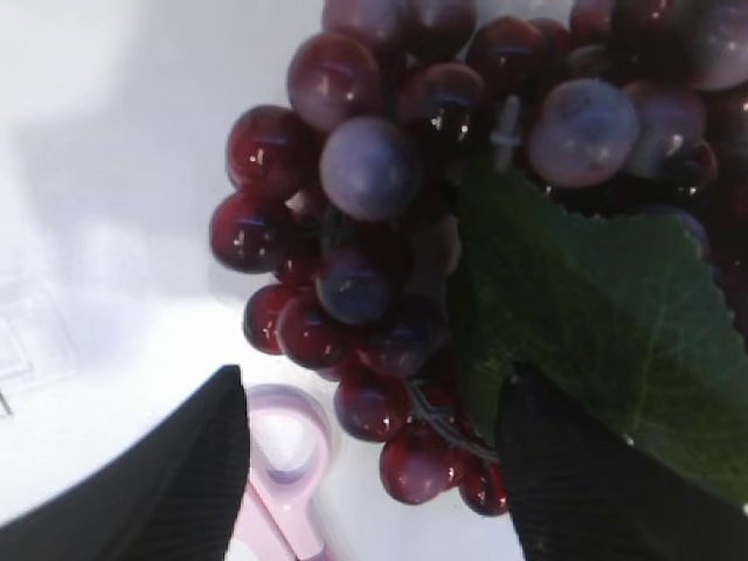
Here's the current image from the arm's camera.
According to the wrist camera, the pink scissors at (x=281, y=468) sits relative to the claw's center line at six centimetres down.
The left/right displacement of the pink scissors at (x=281, y=468) relative to the tool tip is three centimetres to the left.
The Euclidean distance from the gripper fingertips to the green leaf at (x=596, y=340) is five centimetres.
